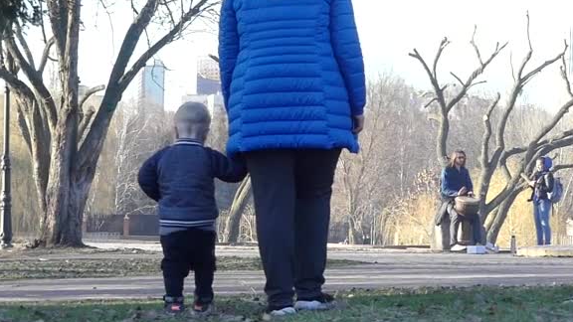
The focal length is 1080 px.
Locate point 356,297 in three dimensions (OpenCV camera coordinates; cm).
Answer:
(47, 93, 731)

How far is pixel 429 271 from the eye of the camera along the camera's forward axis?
11.8m

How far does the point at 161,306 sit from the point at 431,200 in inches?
1686

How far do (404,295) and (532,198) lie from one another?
17.3 meters

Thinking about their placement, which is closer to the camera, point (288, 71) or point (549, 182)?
point (288, 71)

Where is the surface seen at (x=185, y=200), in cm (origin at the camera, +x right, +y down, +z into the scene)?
(-63, 25, 674)

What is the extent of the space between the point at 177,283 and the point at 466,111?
70.9 meters

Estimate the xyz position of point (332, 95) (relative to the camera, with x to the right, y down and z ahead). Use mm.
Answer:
(264, -372, 6165)

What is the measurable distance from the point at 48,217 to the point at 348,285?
500 inches

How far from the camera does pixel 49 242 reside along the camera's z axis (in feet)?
68.1

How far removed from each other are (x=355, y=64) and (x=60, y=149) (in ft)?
50.7

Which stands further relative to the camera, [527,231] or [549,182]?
[527,231]

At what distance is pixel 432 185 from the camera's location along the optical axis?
58.7 m

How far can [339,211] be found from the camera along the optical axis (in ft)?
202

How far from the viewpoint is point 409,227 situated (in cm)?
5071

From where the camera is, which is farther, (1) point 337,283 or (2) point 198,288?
(1) point 337,283

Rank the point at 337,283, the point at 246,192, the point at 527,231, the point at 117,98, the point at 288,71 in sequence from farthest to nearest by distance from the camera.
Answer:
the point at 527,231 → the point at 246,192 → the point at 117,98 → the point at 337,283 → the point at 288,71

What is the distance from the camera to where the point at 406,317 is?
18.9ft

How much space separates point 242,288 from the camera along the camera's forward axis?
9146 millimetres

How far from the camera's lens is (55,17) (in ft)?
60.1

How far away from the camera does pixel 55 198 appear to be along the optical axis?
2087cm

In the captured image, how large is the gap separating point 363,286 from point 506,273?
271 cm

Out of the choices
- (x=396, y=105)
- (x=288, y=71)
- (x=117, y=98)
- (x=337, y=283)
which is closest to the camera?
(x=288, y=71)
